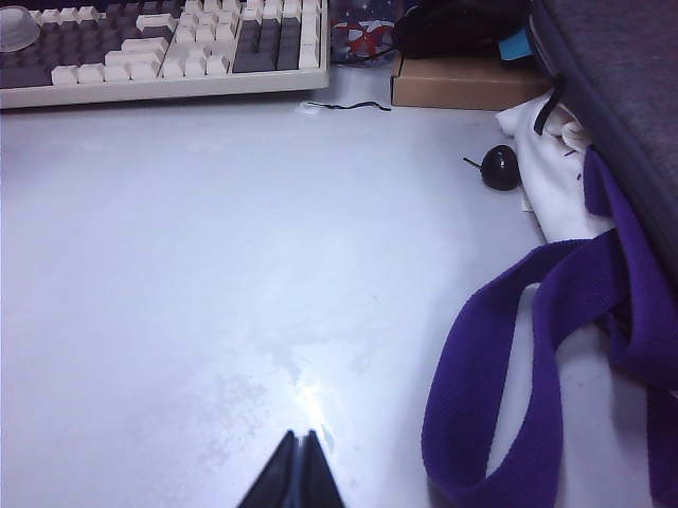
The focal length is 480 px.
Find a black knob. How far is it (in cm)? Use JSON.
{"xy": [500, 165], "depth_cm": 33.4}
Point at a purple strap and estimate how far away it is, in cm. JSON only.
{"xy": [546, 365], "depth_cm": 20.2}
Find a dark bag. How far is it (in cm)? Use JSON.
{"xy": [625, 118], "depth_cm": 23.4}
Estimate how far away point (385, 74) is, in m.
0.49
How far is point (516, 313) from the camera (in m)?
0.26
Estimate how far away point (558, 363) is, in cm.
24.8
